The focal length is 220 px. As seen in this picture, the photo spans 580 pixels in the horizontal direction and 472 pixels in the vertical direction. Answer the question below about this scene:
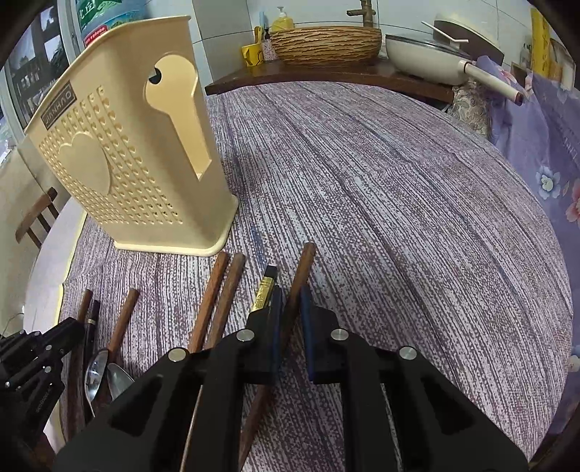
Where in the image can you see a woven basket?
(326, 40)

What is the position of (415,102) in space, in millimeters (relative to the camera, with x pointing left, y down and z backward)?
(-230, -243, -307)

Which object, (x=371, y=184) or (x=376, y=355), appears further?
(x=371, y=184)

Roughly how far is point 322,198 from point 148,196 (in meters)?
0.129

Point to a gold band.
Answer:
(266, 287)

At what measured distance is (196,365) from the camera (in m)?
0.061

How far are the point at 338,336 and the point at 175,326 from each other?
0.109 metres

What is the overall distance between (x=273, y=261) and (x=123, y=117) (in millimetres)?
123

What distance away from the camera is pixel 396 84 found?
1.470 ft

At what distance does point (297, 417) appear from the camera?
8.7cm

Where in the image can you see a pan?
[431, 55]

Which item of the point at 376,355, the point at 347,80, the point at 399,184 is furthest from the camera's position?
the point at 347,80

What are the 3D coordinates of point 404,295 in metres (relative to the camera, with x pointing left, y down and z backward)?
(-0.070, 0.037, -0.120)

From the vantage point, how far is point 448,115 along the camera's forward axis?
0.273 m

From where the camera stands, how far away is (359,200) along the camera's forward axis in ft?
0.566

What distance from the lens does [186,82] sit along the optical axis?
99 millimetres

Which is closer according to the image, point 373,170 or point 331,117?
point 373,170

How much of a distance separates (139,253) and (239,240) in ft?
0.324

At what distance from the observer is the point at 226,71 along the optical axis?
2.257ft

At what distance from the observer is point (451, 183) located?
174 mm
